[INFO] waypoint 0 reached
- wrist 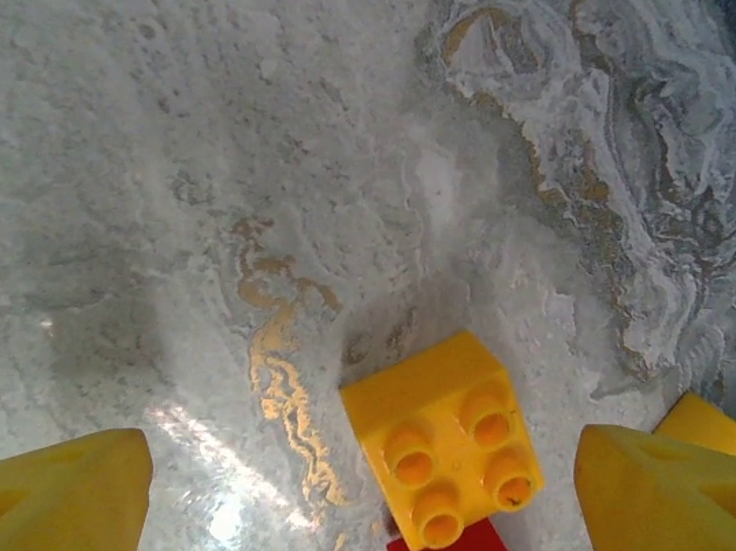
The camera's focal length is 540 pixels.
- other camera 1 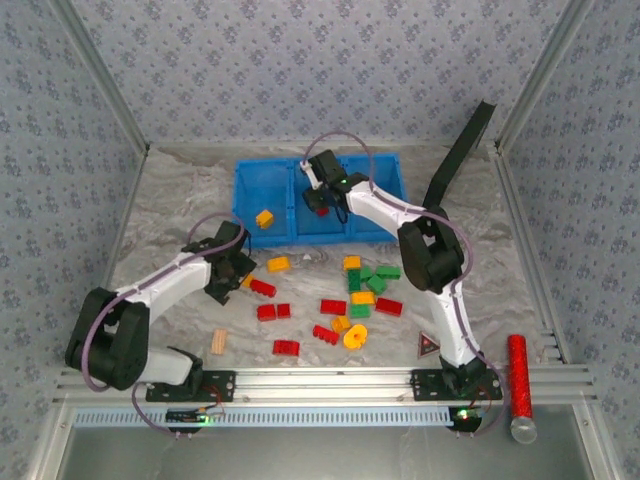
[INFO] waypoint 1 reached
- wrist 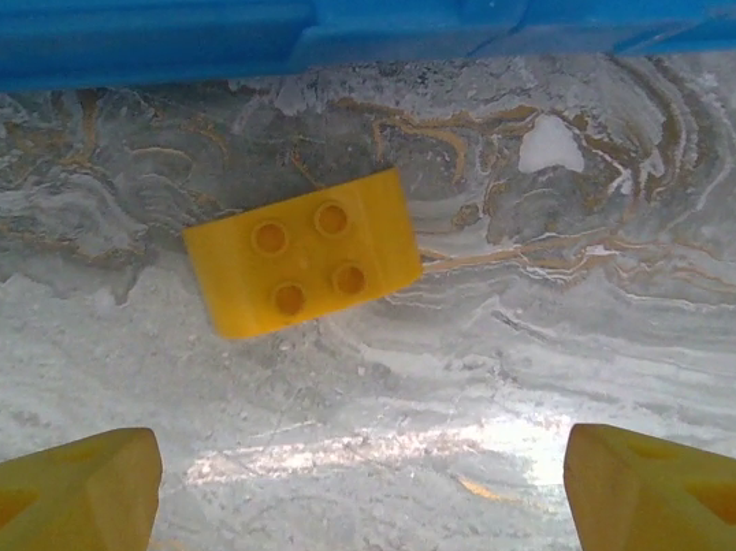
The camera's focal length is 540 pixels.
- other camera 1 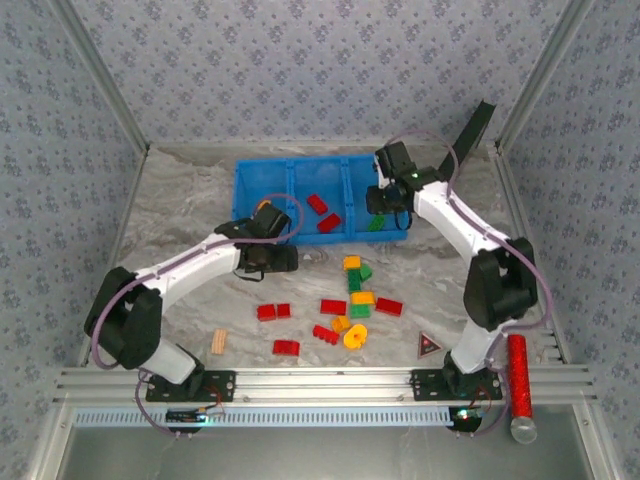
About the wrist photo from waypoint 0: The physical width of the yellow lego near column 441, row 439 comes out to three centimetres.
